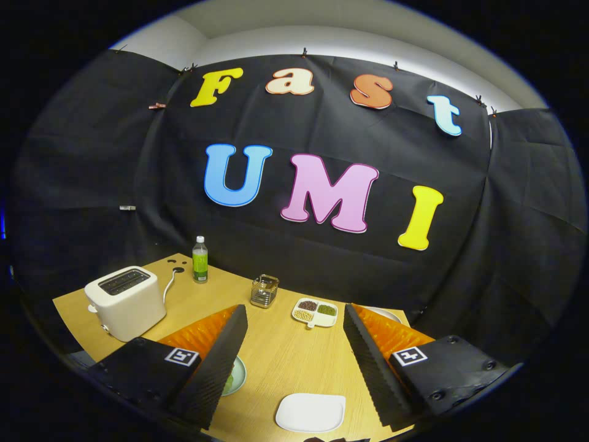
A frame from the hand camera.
Who's closer to the camera, the bench at (282, 356) or the point at (245, 229)?
Answer:
the bench at (282, 356)
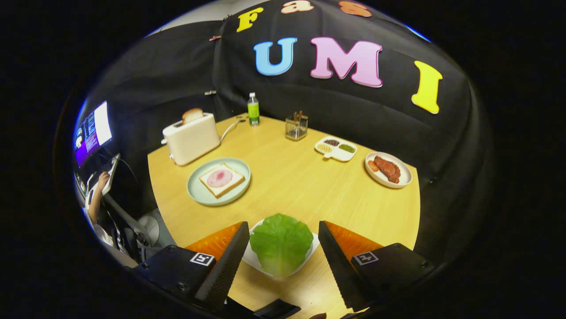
Who's closer to the camera, the pale green plate at (197, 192) or the white tray at (250, 259)?
Answer:
the white tray
